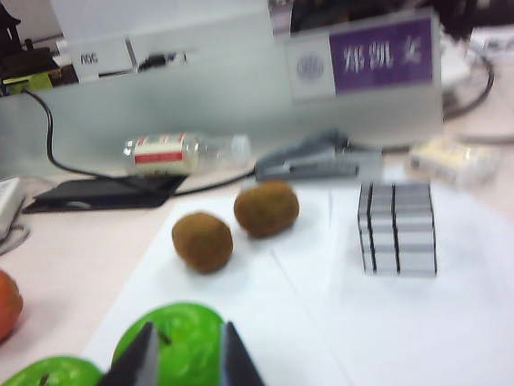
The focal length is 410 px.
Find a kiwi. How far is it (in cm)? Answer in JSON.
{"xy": [201, 236], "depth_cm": 40.2}
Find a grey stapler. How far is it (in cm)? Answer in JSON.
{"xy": [327, 156], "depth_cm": 53.0}
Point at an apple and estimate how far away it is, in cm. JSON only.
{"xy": [187, 326], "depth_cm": 26.0}
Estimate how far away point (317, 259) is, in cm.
39.7
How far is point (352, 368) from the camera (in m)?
0.28
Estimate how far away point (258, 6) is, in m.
0.69
